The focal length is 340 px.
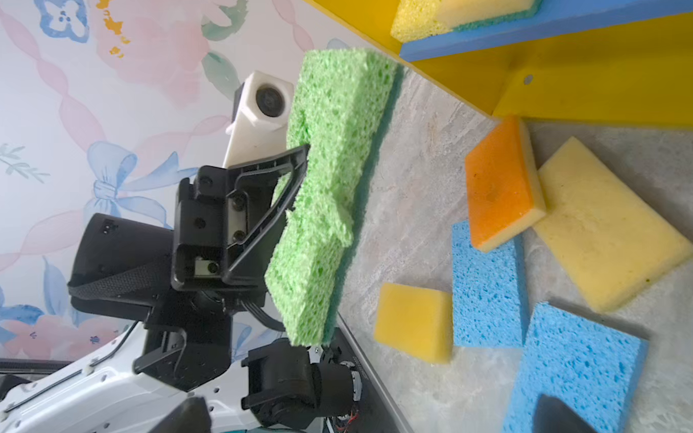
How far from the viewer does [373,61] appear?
0.122 m

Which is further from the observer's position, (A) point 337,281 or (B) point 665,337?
(B) point 665,337

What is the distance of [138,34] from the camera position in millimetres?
523

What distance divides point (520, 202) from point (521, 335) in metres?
0.104

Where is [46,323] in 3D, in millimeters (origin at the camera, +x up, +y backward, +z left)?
(-169, -612, 500)

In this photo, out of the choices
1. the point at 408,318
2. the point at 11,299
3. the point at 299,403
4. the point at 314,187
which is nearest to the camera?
the point at 314,187

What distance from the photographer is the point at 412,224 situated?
0.461m

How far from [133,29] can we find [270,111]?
16.08 inches

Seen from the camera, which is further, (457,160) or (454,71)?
(457,160)

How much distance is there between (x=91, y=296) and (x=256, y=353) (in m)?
0.230

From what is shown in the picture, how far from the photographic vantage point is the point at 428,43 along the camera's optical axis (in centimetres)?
26.8

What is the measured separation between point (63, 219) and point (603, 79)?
720 millimetres

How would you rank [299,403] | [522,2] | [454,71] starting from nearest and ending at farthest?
[522,2] < [454,71] < [299,403]

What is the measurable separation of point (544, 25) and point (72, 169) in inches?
24.94

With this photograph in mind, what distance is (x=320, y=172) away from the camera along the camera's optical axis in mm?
142

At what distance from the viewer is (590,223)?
244 mm

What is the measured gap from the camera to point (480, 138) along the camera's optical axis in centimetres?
39.0

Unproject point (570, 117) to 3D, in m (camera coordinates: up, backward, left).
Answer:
(0.081, -0.287, -0.196)

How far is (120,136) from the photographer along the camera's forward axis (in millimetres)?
554

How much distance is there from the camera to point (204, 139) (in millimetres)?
599

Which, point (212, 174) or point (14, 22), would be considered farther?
point (14, 22)

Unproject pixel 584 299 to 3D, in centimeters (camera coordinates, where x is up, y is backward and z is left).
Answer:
(-6.1, -25.2, -18.6)

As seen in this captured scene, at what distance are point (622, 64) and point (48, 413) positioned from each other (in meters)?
0.562
